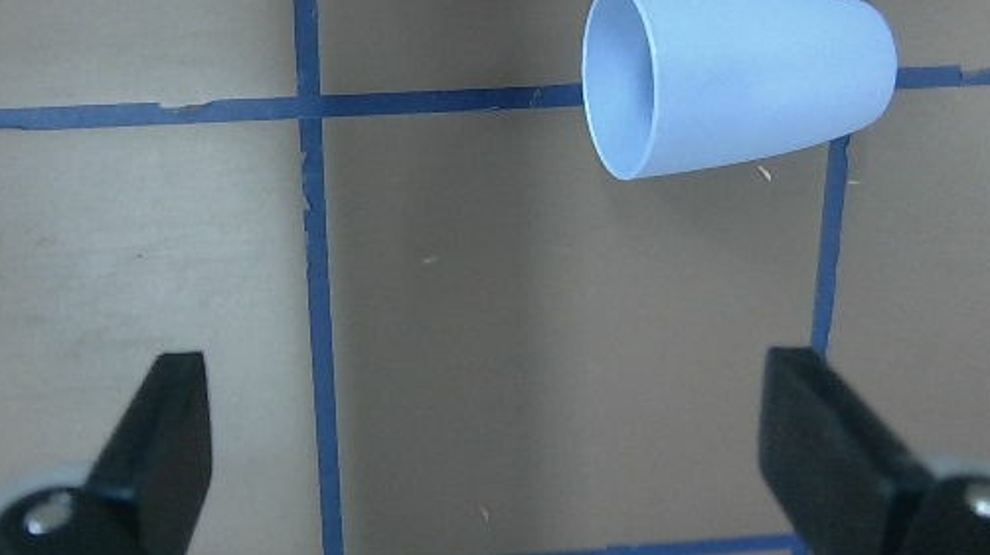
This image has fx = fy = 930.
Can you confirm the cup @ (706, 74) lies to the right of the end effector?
Yep.
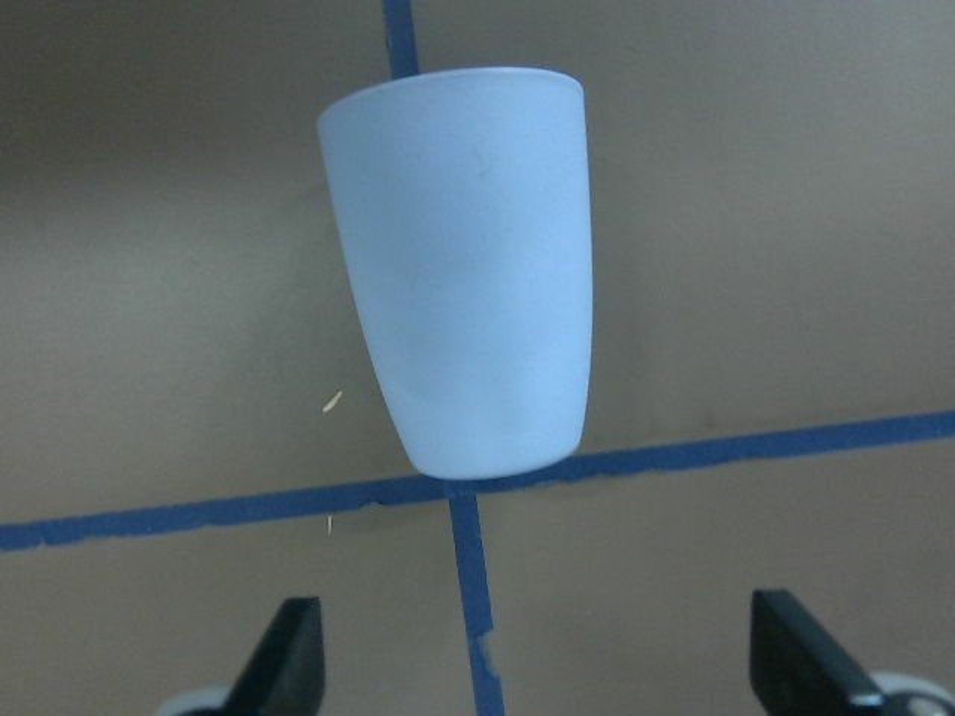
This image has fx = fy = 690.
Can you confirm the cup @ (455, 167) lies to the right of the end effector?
Nope.
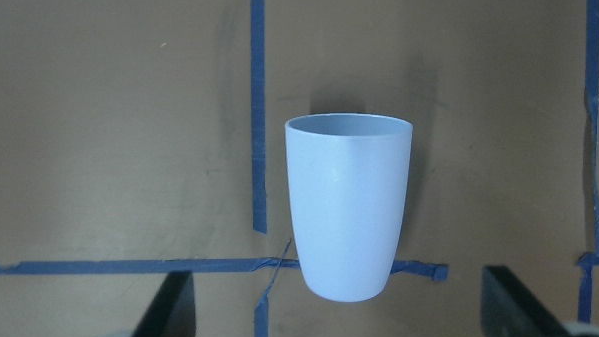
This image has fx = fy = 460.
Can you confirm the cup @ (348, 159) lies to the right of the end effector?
Yep.
